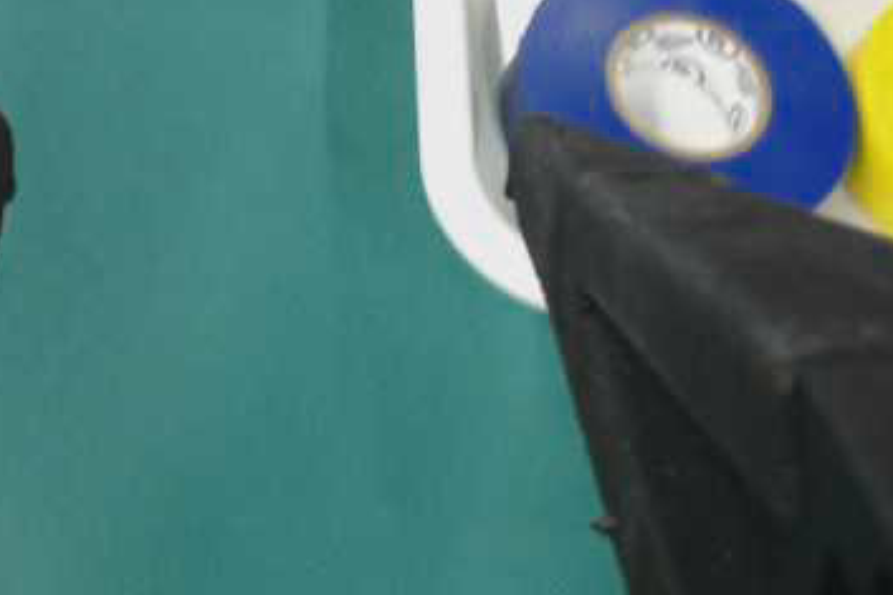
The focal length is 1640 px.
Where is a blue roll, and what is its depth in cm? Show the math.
Pixel: (681, 77)
Opposite edges: (533, 25), (852, 103)
Apparent span = sqrt((852 - 533)^2 + (103 - 25)^2) = 328 px
True span ≈ 7.2 cm
Depth = focal length * true span / apparent span = 1640 * 7.2 / 328 = 36.0 cm
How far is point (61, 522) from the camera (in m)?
0.309
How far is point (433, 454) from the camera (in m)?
0.327
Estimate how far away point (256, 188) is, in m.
0.353
